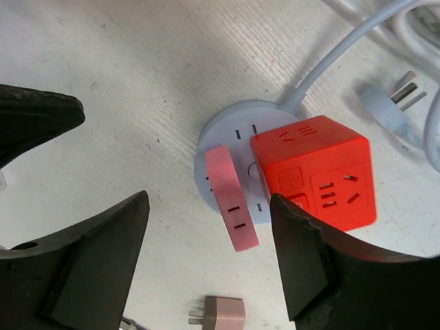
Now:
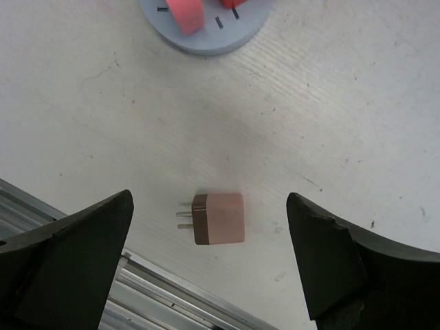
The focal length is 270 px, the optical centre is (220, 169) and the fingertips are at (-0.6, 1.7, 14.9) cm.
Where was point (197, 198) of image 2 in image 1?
[208, 304]
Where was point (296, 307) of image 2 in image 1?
out of view
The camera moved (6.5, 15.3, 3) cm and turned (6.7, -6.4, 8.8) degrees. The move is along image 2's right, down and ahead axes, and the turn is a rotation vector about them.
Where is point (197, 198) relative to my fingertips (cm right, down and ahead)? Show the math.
Match in image 1: (208, 304)
Lens distortion: small
Corrected for the turn = (208, 304) rotated by (-6.7, 6.4, -8.8) degrees = (263, 345)
Parallax in y = 345 − 198 = 147 px
Pixels from centre = 345 − 169 = 176 px
Depth = (focal length × move down − pixels from centre × move ahead) / parallax = (270 × 15.3 − 176 × 3) / 147 = (4131 − 528) / 147 = 3603 / 147 = 24.5 cm
Right of the camera = (x − centre x) × depth / focal length = (197 − 220) × 24.5 / 270 = -2.1 cm
Down from the camera = (y − centre y) × depth / focal length = (198 − 169) × 24.5 / 270 = 2.6 cm
From the fingertips = (right, down, depth) − fingertips = (-2.1, 2.6, 24.5) − (-0.6, 1.7, 14.9) = (-1.5, 0.9, 9.6) cm
Between the fingers? no
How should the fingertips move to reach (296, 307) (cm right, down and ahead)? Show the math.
Match in image 1: out of view, so can't triangulate
Depth by eye ≈ 28.4 cm
Right of the camera ≈ 8.1 cm
Down from the camera ≈ 14.7 cm
From the fingertips = (right, down, depth) − fingertips = (8.1, 14.7, 28.4) − (-0.6, 1.7, 14.9) = (8.7, 13.0, 13.5) cm
Between the fingers? no
